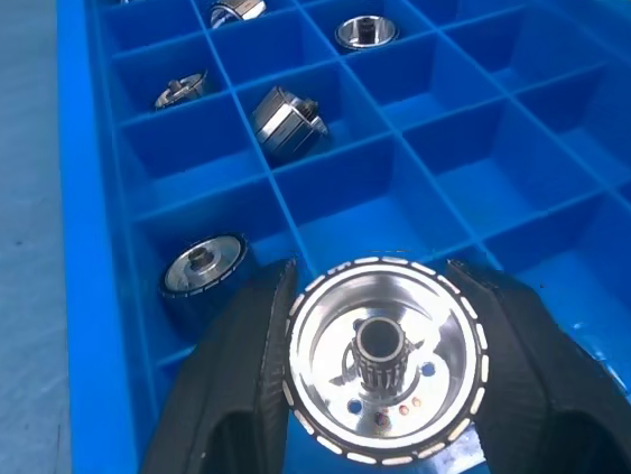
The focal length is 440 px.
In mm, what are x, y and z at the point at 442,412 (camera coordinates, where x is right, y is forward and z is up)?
(22, 75, -30)

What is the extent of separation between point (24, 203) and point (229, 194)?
132mm

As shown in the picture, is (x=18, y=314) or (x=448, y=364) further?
(x=18, y=314)

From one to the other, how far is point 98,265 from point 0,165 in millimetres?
177

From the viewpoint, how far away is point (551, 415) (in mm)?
61

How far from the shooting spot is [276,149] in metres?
0.188

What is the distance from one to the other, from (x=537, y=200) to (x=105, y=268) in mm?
160

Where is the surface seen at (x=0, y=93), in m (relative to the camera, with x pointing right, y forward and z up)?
(-0.211, 0.297, 0.097)

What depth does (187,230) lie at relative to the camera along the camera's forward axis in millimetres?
167

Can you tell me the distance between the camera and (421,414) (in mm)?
77

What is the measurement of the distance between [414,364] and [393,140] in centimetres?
11.0

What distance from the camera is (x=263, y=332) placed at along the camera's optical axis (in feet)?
0.251

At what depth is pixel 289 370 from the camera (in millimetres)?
80

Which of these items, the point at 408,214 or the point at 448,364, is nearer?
the point at 448,364

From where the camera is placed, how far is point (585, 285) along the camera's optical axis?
0.516 feet

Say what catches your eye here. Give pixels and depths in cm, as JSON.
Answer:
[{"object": "metal roller", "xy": [383, 358], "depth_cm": 7.2}]

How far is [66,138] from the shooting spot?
0.163m

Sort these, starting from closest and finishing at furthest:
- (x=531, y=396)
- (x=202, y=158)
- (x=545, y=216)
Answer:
(x=531, y=396)
(x=545, y=216)
(x=202, y=158)
